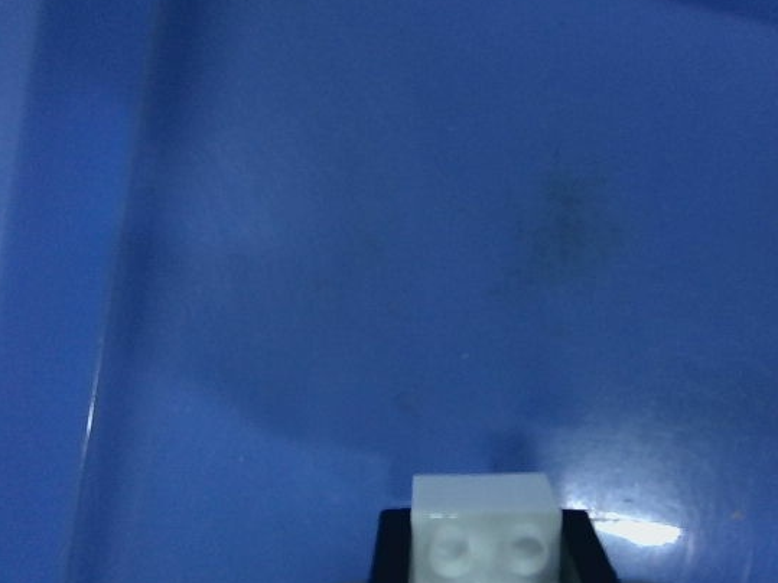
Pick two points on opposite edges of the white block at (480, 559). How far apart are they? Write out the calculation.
Real size ≈ 3.1 cm
Edges: (412, 559), (557, 559)
Size in pixels = 557 − 412 = 145 px
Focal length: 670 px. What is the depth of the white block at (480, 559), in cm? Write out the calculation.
Distance = focal length × real size / size in pixels = 670 × 3.1 / 145 = 14.3 cm
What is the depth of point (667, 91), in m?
0.170
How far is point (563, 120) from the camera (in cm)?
17.1
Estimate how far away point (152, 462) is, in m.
0.183
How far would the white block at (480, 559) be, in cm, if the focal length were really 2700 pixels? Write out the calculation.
Distance = focal length × real size / size in pixels = 2700 × 3.1 / 145 = 57.7 cm
